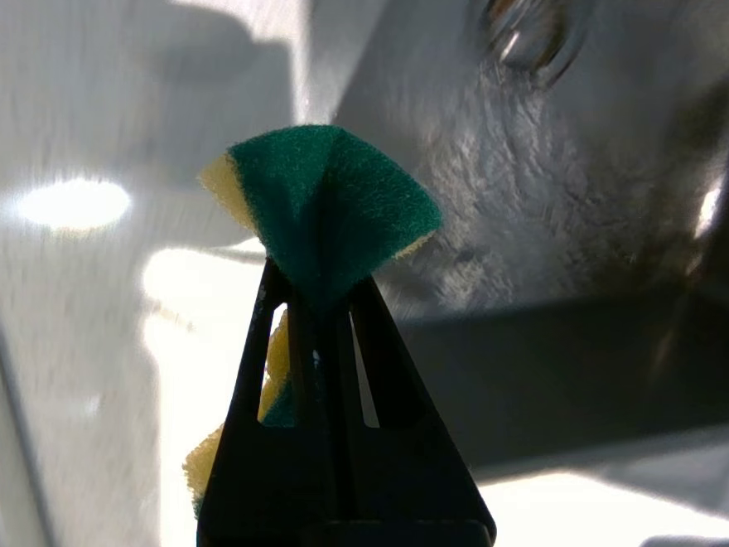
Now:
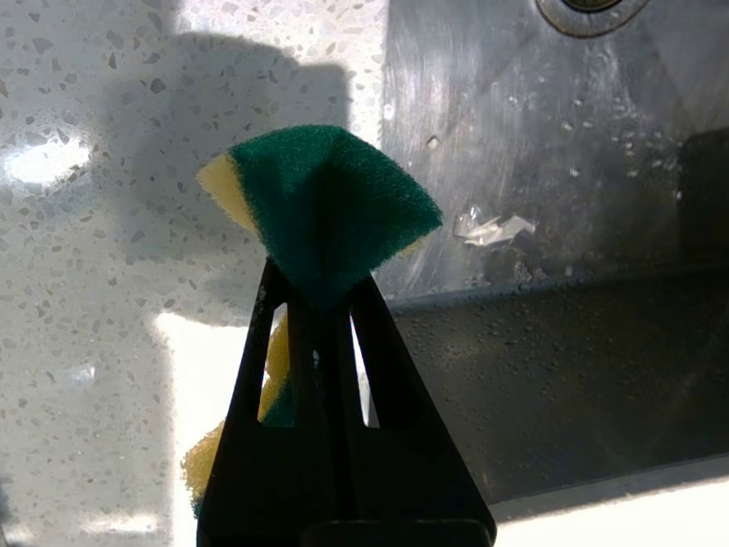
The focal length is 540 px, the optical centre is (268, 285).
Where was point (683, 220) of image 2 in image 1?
[618, 251]
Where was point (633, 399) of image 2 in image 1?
[561, 401]
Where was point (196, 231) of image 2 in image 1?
[178, 251]
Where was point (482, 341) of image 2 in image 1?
[438, 354]
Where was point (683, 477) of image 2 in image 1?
[592, 460]
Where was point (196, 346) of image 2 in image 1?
[179, 336]
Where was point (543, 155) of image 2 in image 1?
[487, 195]
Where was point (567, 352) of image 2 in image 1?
[510, 363]
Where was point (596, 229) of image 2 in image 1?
[540, 259]
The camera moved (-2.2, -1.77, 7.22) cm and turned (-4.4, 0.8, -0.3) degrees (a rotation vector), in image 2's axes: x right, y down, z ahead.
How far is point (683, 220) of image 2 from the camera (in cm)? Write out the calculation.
In image 1: (618, 251)
Lens distortion: small
With the camera's turn undone = (618, 251) rotated by (4.4, -0.8, 0.3) degrees = (610, 211)
Parallax in x = 610 - 683 = -73 px
Pixels from centre = 610 - 268 = 342 px
Depth = (focal length × move right - pixels from centre × move ahead) / parallax = (540 × (-2.2) - 342 × 7.22) / (-73) = (-1188 - 2469.24) / (-73) = -3657.24 / (-73) = 50.1 cm
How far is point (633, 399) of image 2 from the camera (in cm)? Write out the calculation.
In image 1: (561, 401)
Lens distortion: small
With the camera's turn undone = (561, 401) rotated by (4.4, -0.8, 0.3) degrees = (547, 359)
Parallax in x = 547 - 633 = -86 px
Pixels from centre = 547 - 268 = 279 px
Depth = (focal length × move right - pixels from centre × move ahead) / parallax = (540 × (-2.2) - 279 × 7.22) / (-86) = (-1188 - 2014.38) / (-86) = -3202.38 / (-86) = 37.2 cm
